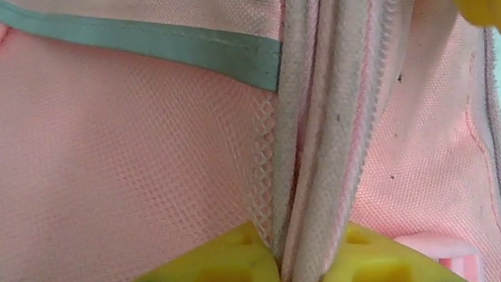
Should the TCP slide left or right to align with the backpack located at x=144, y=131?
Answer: Left, as far as I can tell.
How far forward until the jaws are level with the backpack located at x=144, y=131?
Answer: Approximately 4.2 centimetres.
